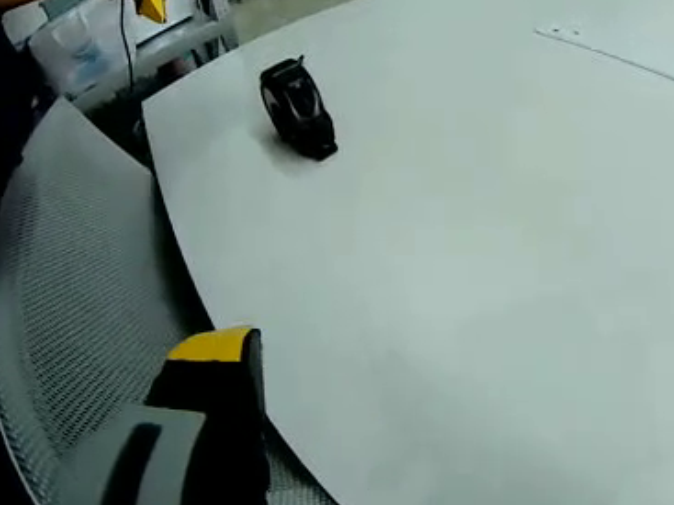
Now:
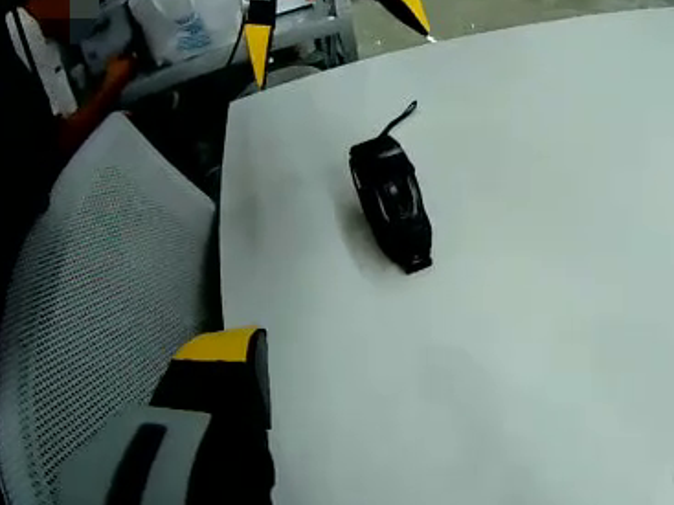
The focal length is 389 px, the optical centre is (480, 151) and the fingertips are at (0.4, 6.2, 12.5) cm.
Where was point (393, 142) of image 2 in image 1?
[295, 61]
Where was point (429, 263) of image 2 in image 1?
[335, 148]
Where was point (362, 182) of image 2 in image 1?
[274, 93]
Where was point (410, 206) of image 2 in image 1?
[313, 103]
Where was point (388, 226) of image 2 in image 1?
[298, 124]
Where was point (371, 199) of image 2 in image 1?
[282, 106]
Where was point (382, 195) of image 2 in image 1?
[290, 94]
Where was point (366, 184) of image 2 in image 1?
[277, 92]
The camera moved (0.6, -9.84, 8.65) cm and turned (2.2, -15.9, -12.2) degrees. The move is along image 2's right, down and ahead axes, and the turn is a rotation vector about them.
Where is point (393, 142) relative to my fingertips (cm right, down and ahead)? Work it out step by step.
Same point in image 1: (295, 61)
Lens distortion: too large to triangulate
Depth by eye ≈ 30.9 cm
Right of the camera = (x - centre x) · depth / focal length = (393 - 480) · 30.9 / 389 = -6.9 cm
Down from the camera = (y - centre y) · depth / focal length = (142 - 151) · 30.9 / 389 = -0.7 cm
Offset = (right, down, depth) - fingertips = (-6.9, -0.7, 30.9) - (0.4, 6.2, 12.5) = (-7.3, -6.9, 18.4) cm
Between the fingers? no
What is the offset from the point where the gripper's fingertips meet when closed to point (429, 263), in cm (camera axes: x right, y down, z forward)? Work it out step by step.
Same point in image 1: (335, 148)
Lens distortion: small
With the camera's turn undone = (335, 148) rotated by (-2.2, 15.9, 12.2) degrees = (450, 145)
Parallax in y = 145 - 263 = -118 px
Pixels from centre = 145 - 151 = -6 px
Depth = (focal length · move down - pixels from centre · move ahead) / parallax = (389 · (-9.84) - (-6) · 8.65) / (-118) = (-3827.76 - (-51.9)) / (-118) = -3775.86 / (-118) = 32.0 cm
Right of the camera ≈ -4.3 cm
Down from the camera ≈ 9.6 cm
Offset = (right, down, depth) - fingertips = (-4.3, 9.6, 32.0) - (0.4, 6.2, 12.5) = (-4.7, 3.4, 19.5) cm
Between the fingers? no
